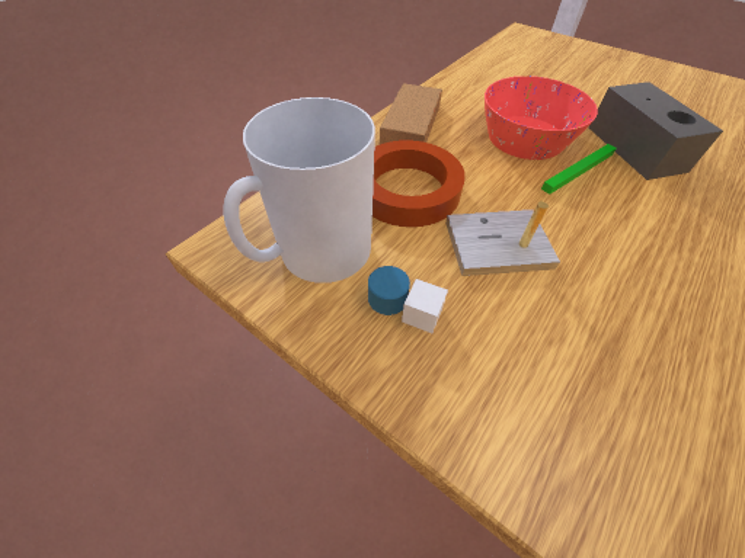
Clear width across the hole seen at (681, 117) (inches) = 1 inch
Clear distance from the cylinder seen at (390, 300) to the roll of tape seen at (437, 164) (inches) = 3 inches
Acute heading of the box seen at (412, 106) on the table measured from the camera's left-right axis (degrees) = 74°
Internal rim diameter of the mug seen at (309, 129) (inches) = 3 inches
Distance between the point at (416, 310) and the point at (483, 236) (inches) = 4 inches
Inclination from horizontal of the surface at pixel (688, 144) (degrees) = 89°
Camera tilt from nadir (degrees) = 37°
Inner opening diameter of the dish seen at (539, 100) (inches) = 5 inches
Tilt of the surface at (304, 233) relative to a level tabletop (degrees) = 88°
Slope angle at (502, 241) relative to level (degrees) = 3°
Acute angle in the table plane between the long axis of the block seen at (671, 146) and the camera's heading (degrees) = 14°
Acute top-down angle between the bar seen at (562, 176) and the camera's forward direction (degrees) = 53°
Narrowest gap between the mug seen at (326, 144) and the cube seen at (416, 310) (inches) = 2 inches
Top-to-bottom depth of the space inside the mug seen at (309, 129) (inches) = 4 inches
